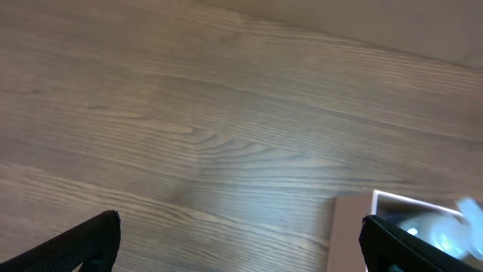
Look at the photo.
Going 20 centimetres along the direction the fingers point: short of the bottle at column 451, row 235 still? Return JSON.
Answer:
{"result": false}
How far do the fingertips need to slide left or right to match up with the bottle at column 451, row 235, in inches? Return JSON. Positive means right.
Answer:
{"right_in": 8.3}
